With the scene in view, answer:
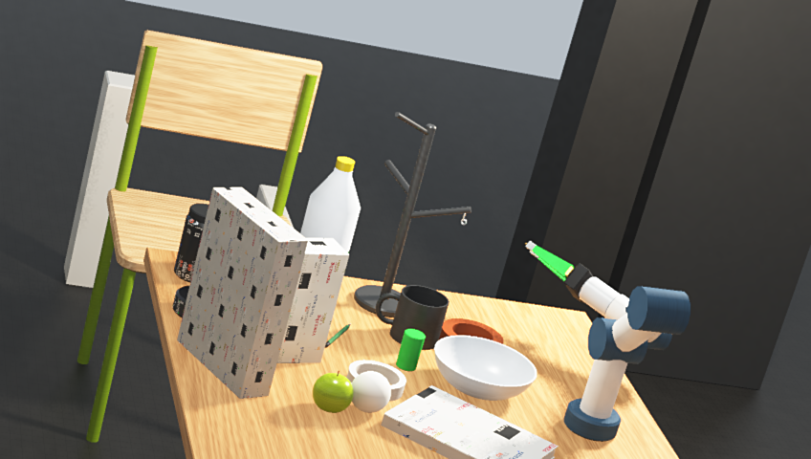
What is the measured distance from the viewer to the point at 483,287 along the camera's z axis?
6.056 metres

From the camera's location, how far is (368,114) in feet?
23.911

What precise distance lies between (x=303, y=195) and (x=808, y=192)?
161.2cm

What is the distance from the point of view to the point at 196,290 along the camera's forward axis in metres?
3.328

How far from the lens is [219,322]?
327.8 centimetres

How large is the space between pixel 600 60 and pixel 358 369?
6.760 feet

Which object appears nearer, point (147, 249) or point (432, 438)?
point (432, 438)

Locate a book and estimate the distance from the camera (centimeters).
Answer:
(462, 429), 329.1 centimeters

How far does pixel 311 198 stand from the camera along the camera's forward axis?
3472 millimetres

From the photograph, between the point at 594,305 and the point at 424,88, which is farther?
the point at 424,88

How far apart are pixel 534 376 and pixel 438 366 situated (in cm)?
16.6

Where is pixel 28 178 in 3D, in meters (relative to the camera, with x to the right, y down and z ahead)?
(-1.095, -0.149, 5.943)

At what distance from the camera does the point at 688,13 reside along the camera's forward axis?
17.305ft

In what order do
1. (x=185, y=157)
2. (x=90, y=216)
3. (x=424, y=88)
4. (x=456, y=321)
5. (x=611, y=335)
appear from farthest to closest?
(x=424, y=88), (x=185, y=157), (x=90, y=216), (x=456, y=321), (x=611, y=335)

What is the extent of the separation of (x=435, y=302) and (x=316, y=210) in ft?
1.038

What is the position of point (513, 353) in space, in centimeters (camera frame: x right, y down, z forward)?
(18.7, 21.5, 355.4)

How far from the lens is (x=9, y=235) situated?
5537 millimetres

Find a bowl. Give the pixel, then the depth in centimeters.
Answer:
(483,367), 355.6 centimeters

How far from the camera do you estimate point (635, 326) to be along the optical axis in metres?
3.270
